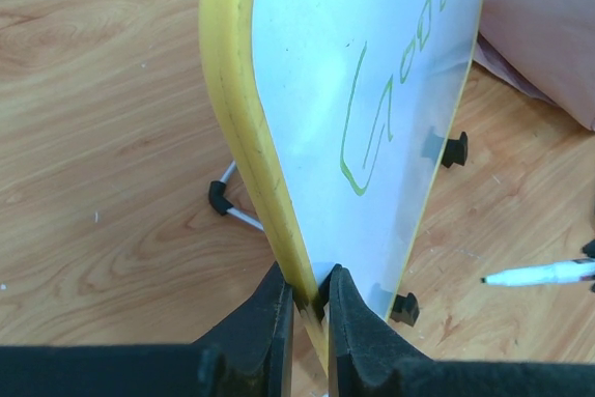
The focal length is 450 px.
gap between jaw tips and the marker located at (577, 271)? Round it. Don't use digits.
five inches
